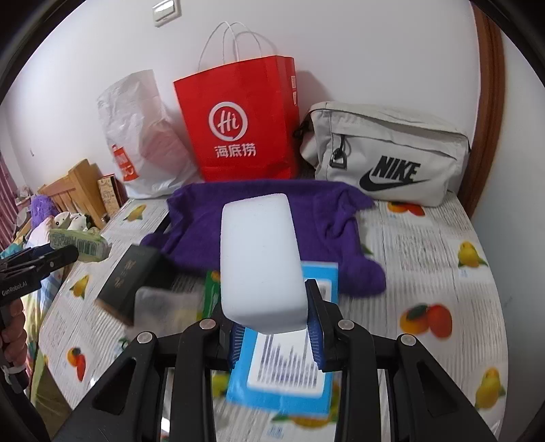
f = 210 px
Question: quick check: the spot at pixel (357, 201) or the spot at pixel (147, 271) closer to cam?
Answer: the spot at pixel (147, 271)

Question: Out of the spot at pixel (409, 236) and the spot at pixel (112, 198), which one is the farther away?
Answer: the spot at pixel (112, 198)

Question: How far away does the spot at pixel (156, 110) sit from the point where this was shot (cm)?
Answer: approximately 35.3 cm

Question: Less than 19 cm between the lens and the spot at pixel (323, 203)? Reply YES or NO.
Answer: NO

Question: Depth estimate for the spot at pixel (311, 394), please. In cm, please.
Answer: approximately 13.0 cm

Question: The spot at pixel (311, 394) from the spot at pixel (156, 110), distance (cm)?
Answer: approximately 54.8 cm

